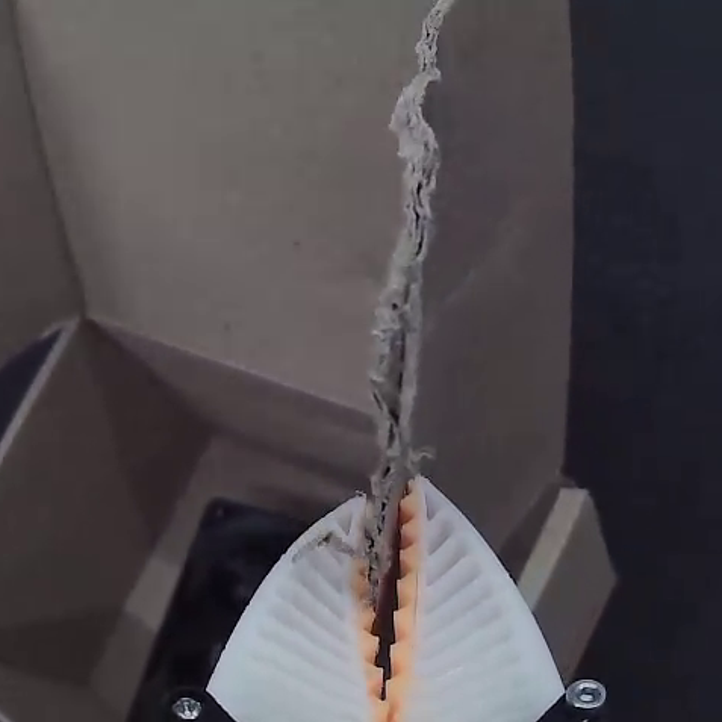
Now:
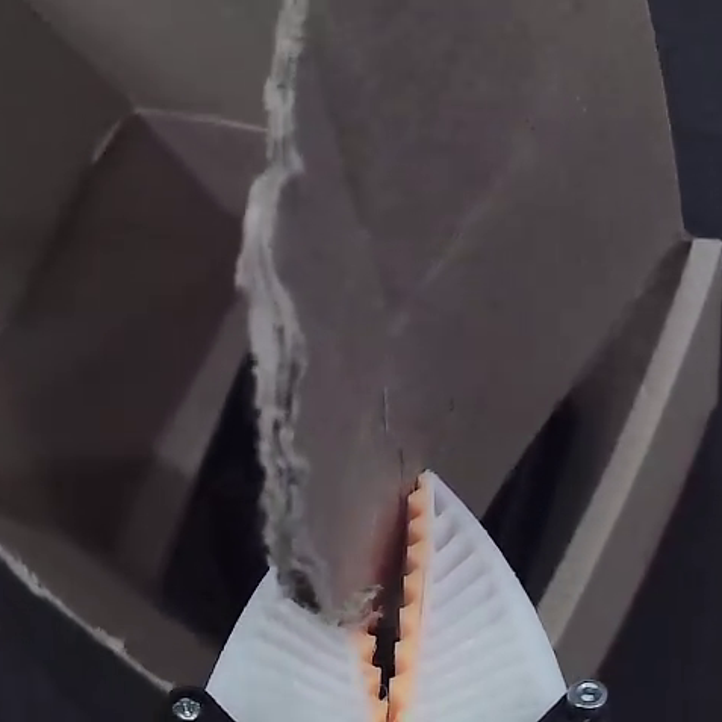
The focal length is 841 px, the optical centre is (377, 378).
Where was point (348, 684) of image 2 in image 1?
moved
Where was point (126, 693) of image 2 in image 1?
out of view
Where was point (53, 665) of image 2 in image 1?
out of view
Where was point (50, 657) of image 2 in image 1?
out of view
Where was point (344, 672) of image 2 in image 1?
moved
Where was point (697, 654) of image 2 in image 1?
out of view
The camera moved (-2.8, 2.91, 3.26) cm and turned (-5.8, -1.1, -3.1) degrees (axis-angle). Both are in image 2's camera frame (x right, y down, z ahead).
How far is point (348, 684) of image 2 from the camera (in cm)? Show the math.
Match in image 1: it moved, so can't triangulate
Depth ≈ 10.6 cm
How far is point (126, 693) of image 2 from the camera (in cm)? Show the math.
Match in image 1: out of view, so can't triangulate
Depth ≈ 25.6 cm
